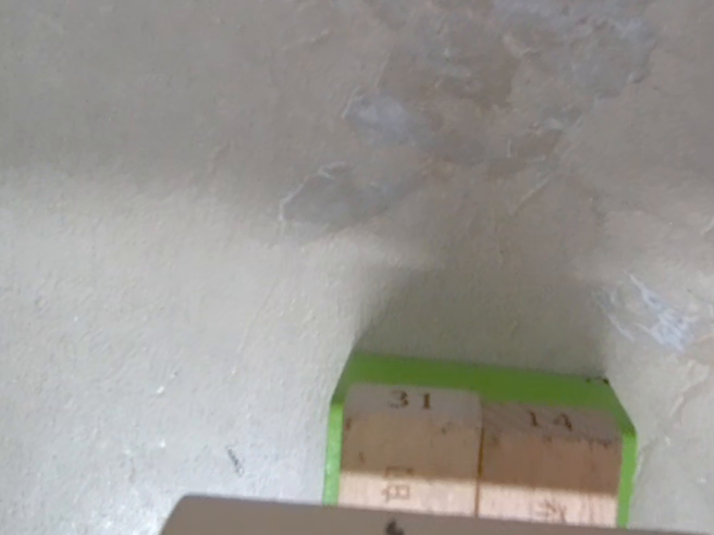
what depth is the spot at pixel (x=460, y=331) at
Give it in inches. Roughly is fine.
About 7 inches.

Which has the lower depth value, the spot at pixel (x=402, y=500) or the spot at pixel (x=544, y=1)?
I'd say the spot at pixel (x=402, y=500).

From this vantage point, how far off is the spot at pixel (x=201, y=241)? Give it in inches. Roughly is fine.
7 inches or so.

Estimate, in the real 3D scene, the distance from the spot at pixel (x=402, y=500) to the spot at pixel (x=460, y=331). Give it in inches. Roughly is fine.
2 inches

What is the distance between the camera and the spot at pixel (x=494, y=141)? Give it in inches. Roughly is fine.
It's 6 inches away.

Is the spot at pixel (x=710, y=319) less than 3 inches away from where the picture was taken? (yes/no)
no

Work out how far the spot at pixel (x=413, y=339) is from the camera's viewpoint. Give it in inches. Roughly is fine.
It's about 7 inches away.

